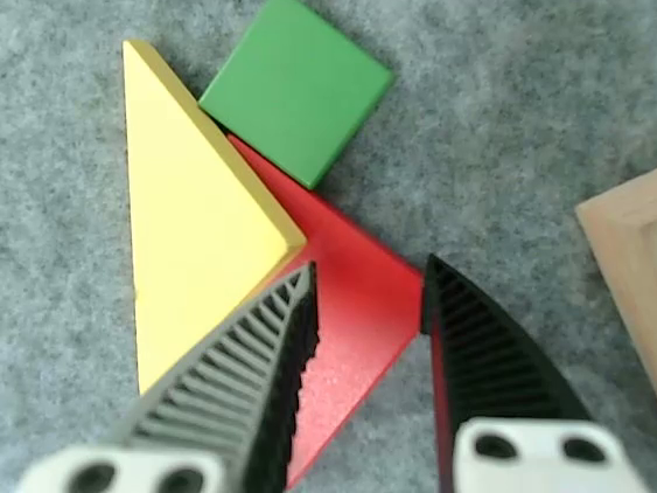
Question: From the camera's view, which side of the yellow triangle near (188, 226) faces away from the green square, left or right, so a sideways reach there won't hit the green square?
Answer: Left.

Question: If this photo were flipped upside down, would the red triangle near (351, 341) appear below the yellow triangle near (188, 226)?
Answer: No.

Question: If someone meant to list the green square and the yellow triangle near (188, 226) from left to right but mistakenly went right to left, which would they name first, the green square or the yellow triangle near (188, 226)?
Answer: The green square.

